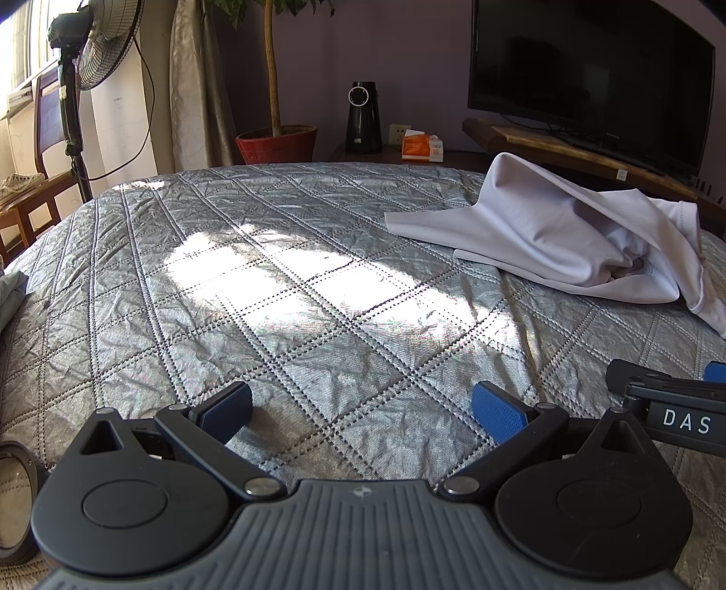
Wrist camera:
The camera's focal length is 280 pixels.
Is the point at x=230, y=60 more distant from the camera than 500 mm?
Yes.

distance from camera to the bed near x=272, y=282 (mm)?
About 197 mm.

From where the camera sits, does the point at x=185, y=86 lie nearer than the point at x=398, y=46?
Yes.

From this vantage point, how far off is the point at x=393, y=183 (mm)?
About 340 mm.

